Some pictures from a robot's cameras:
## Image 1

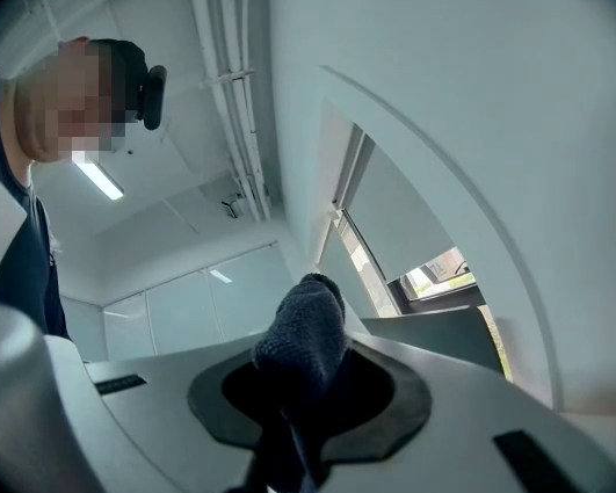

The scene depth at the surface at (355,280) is 1395 millimetres.
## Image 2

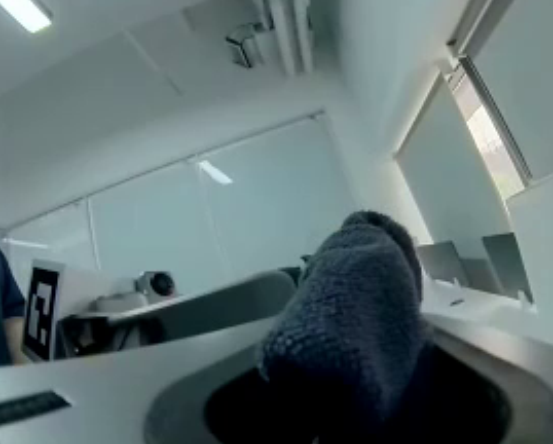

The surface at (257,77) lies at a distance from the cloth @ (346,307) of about 3305 millimetres.
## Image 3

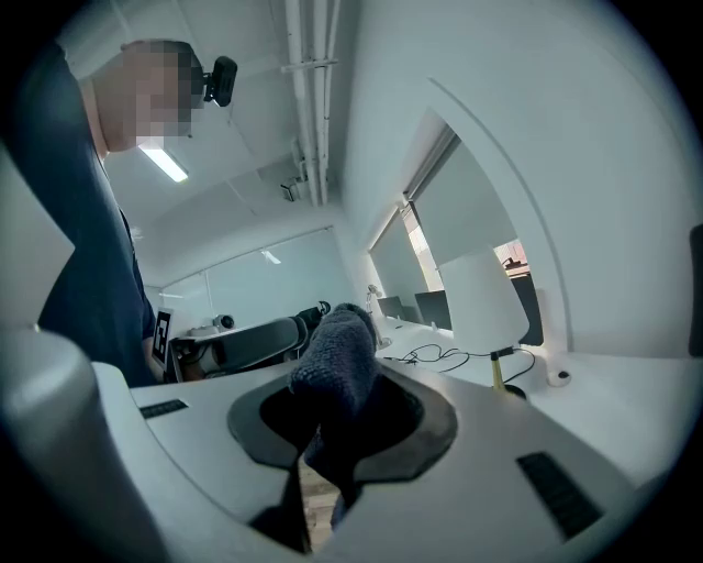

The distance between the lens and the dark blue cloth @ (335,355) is 73 millimetres.
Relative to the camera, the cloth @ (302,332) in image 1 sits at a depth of 73 millimetres.
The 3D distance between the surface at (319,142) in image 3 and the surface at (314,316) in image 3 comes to 2048 millimetres.
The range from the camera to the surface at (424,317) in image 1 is 370 millimetres.
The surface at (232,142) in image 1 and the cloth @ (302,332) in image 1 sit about 2045 millimetres from each other.
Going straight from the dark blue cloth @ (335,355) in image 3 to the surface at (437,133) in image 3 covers 1125 millimetres.
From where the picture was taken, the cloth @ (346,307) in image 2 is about 77 millimetres away.
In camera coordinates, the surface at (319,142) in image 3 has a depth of 1616 millimetres.
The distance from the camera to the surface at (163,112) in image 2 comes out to 3162 millimetres.
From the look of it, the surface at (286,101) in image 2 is 2938 millimetres from the camera.
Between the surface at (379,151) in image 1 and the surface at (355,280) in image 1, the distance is 992 millimetres.
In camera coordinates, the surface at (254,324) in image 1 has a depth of 2453 millimetres.
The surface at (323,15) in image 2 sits 2811 millimetres from the camera.
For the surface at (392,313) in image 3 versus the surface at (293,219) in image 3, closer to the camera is the surface at (392,313) in image 3.
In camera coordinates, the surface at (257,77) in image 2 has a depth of 3021 millimetres.
